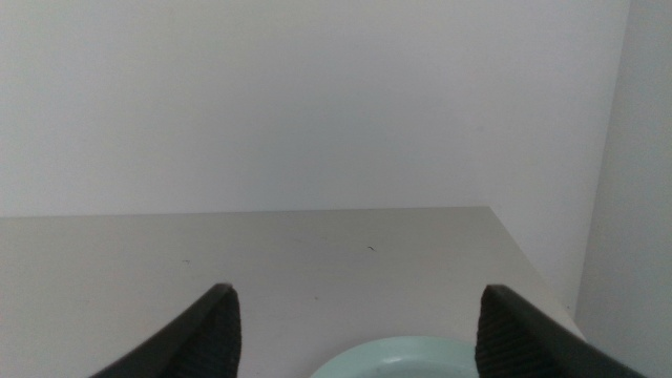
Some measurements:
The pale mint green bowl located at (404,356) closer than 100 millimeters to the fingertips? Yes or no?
no

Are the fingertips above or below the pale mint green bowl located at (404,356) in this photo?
above

